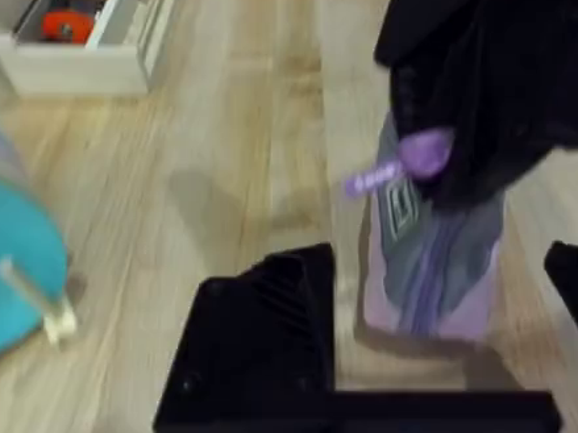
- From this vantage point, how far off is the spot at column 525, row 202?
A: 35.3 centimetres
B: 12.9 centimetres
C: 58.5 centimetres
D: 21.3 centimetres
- A: 35.3 centimetres
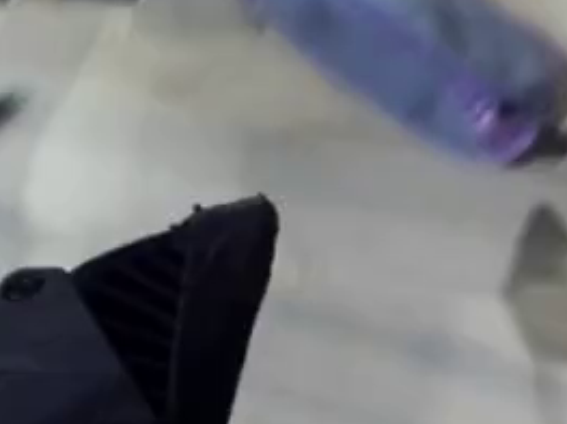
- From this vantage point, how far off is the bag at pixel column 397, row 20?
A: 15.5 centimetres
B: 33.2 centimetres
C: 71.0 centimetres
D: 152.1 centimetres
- B: 33.2 centimetres
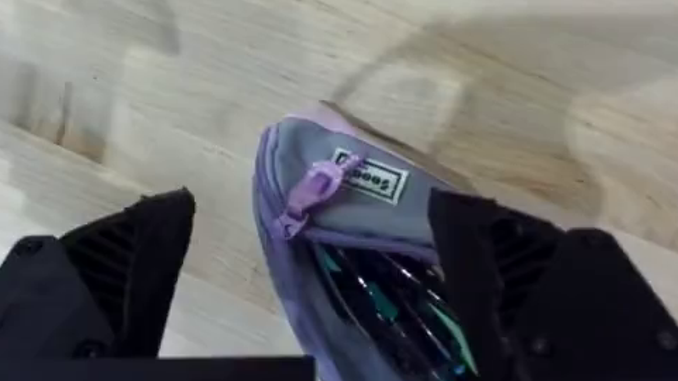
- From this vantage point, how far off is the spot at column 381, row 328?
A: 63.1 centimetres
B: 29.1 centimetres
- B: 29.1 centimetres
